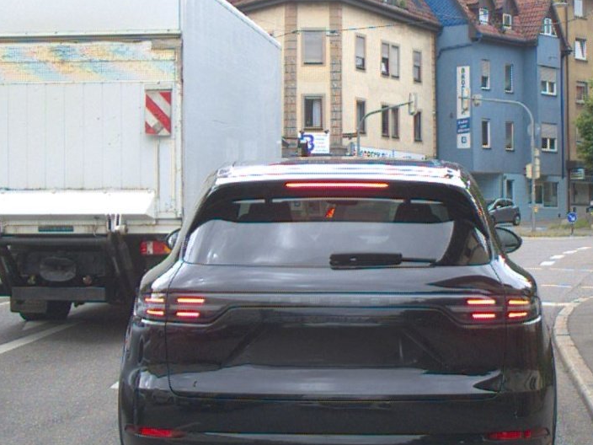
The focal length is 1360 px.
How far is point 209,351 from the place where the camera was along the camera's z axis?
557 cm

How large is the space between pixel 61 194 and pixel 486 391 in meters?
8.47

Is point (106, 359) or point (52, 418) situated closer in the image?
point (52, 418)

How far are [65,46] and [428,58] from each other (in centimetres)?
6588

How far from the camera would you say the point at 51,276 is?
43.8ft

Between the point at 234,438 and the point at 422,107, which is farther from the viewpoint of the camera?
the point at 422,107

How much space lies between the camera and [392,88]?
244 feet

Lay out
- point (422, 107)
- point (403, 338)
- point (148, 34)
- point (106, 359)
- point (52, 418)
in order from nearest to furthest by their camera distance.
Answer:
point (403, 338) → point (52, 418) → point (106, 359) → point (148, 34) → point (422, 107)

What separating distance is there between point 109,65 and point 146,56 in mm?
380

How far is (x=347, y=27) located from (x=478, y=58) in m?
11.5

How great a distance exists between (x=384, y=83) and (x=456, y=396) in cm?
6835

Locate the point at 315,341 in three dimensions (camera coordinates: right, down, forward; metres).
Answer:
(0.08, 0.47, 5.62)

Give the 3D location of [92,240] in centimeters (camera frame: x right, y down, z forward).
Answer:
(-234, 20, 1566)

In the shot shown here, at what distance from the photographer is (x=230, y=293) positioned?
557 cm

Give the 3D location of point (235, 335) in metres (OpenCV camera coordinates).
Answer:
(-0.25, 0.44, 5.62)

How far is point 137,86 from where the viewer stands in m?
13.2

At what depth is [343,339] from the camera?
5509mm

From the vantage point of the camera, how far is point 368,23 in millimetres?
71848

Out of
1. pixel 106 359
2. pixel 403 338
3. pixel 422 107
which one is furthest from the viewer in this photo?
pixel 422 107

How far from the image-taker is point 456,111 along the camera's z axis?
78.2m

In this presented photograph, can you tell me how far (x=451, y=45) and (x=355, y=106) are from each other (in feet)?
34.9

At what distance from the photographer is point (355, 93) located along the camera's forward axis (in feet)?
231
